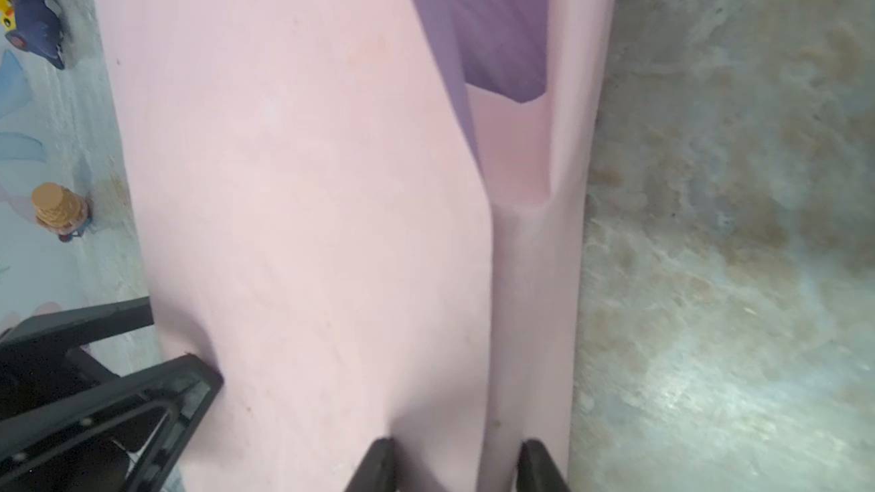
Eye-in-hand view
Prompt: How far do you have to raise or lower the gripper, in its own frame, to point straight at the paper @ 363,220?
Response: up 4.9 centimeters

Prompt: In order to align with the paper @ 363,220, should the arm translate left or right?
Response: left

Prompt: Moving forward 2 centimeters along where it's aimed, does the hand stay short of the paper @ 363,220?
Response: no

